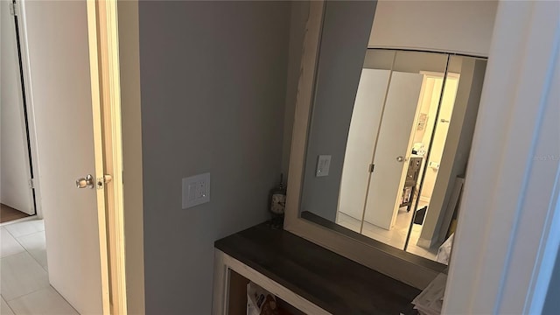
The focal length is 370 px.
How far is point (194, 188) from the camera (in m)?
1.297
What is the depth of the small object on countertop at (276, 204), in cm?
160.5
